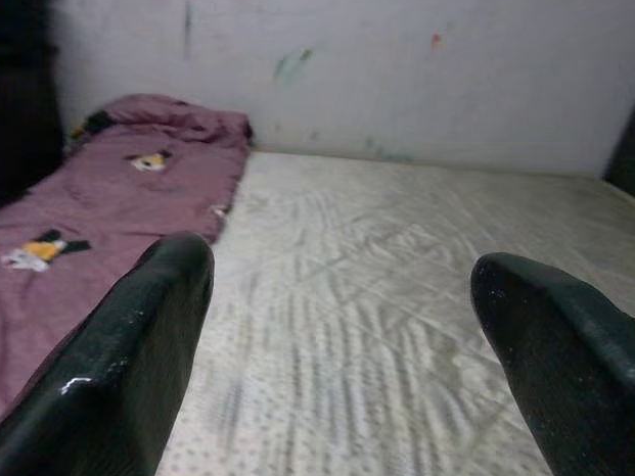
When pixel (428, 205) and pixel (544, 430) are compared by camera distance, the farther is pixel (428, 205).
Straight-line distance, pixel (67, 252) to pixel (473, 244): 836 millimetres.
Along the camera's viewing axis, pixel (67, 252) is 725 millimetres out.
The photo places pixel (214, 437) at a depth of 475 millimetres.
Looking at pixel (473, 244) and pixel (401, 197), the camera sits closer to pixel (473, 244).
